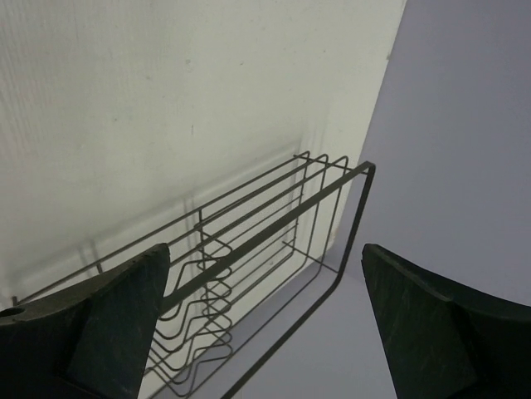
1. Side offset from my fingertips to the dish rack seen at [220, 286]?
2.7 inches left, approximately.
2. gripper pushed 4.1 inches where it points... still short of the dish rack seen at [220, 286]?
Yes.
